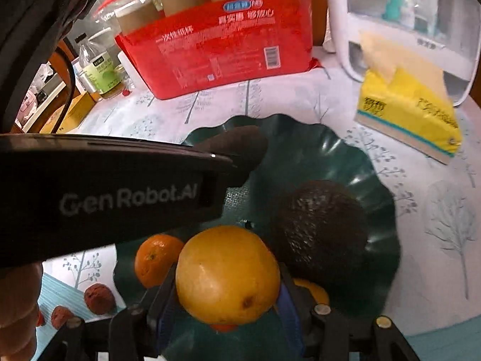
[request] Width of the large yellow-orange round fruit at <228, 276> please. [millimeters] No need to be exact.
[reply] 48
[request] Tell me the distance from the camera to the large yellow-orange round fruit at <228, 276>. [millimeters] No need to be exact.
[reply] 86
